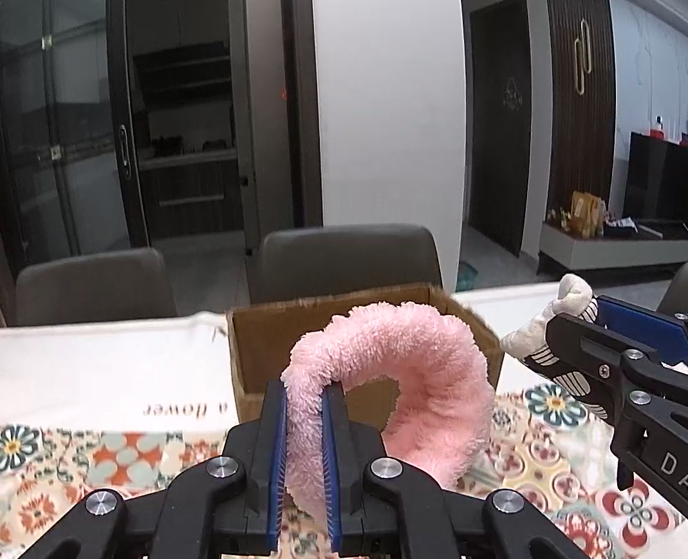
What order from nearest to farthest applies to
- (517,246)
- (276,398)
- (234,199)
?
(276,398), (517,246), (234,199)

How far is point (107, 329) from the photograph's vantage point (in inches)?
25.21

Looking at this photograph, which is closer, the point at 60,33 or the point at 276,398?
the point at 276,398

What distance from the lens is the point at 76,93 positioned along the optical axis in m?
1.205

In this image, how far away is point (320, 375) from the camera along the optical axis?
11.3 cm

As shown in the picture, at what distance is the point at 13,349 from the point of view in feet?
1.824

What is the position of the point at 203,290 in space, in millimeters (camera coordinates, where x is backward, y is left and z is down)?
(-2480, 921, 67)

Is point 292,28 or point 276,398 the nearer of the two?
point 276,398

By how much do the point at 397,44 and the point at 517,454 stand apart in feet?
4.587

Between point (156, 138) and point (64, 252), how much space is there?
7.112 feet

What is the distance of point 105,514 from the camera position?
0.181 feet

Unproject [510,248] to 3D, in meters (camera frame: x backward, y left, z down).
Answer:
(-3.110, -1.395, -0.260)

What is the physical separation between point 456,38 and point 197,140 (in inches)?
105.92

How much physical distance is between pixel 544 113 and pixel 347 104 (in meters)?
1.844

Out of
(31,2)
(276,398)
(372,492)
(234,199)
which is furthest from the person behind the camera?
(234,199)

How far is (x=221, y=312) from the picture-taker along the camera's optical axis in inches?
86.29

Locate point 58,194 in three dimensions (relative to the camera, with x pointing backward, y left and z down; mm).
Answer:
(-1348, 1212, -379)

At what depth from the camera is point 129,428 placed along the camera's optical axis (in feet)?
1.376

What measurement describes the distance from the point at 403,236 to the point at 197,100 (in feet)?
10.163

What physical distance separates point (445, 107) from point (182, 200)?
100.75 inches

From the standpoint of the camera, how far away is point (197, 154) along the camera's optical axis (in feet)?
10.118

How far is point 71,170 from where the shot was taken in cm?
132.7

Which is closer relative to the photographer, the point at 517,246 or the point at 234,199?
the point at 517,246
